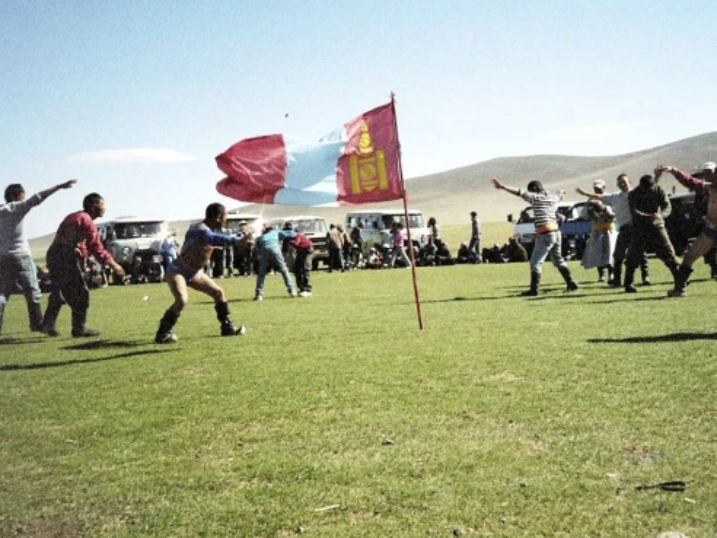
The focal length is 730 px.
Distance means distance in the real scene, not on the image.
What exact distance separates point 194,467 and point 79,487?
0.60 metres

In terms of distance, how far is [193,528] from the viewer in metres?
3.35

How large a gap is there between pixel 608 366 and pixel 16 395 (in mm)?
5228

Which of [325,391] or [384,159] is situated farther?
[384,159]

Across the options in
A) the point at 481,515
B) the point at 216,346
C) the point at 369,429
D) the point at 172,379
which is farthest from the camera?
the point at 216,346

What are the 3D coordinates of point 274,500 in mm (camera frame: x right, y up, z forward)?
(-402, -1127, 3592)

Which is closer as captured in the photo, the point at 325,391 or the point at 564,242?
the point at 325,391

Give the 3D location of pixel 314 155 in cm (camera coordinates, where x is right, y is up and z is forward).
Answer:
(-60, 158, 1021)

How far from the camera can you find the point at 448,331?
8815 millimetres

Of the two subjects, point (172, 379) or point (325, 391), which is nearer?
point (325, 391)

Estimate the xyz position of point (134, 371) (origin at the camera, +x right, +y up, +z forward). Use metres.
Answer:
(-2.28, -1.05, 7.71)

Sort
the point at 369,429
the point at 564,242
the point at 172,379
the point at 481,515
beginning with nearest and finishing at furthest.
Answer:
the point at 481,515 → the point at 369,429 → the point at 172,379 → the point at 564,242

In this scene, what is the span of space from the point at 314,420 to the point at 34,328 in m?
8.11

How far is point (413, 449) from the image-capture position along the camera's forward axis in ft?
13.6

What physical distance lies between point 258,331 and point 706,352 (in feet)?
20.1

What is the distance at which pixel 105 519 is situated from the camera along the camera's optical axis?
3.59 metres

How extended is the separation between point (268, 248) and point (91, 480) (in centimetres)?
1219

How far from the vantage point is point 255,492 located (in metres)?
3.75

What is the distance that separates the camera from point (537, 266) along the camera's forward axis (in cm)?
1275

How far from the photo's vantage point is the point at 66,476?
4.34 m

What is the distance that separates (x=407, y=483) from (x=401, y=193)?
6.32 meters

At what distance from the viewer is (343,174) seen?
1019cm

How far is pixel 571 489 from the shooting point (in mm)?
3346
